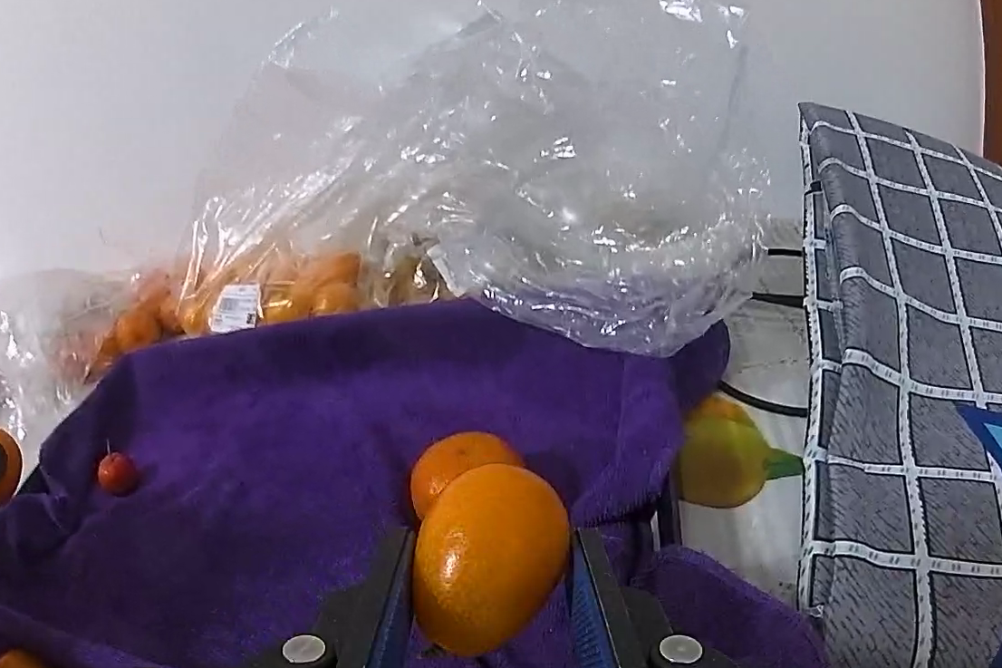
Query: Any idea how wide the fruit at <493, 538> is? Reply in plain English.
Result: Somewhere near 0.029 m.
Query: Judging from the image, how far is the grey checked cushion at <951, 285> from the purple towel at <272, 444>? Reply in plain English.
Result: The distance is about 0.346 m.
Query: Need the closer of the fruit at <493, 538> and the grey checked cushion at <951, 285> to the camera. Reply in plain English.
Result: The fruit, by the look of it.
